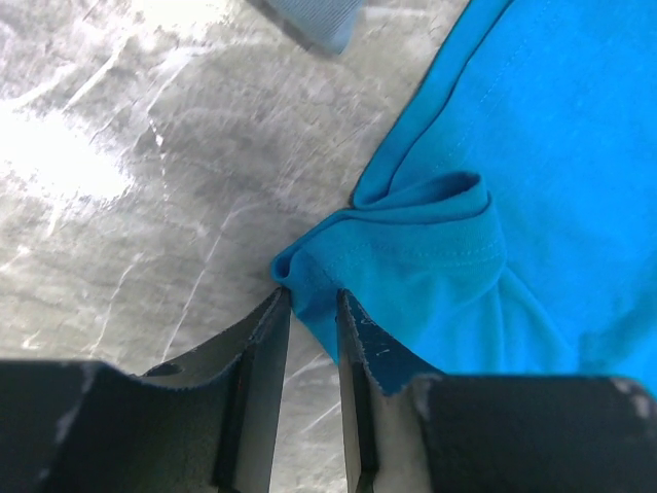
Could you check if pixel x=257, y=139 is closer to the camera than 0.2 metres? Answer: Yep.
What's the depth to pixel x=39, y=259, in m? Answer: About 0.121 metres.
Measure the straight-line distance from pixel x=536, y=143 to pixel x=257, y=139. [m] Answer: About 0.110 metres.
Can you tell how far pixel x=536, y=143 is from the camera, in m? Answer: About 0.159 metres.
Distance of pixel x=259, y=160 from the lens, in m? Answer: About 0.130 metres.
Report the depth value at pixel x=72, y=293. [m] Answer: About 0.128 metres.
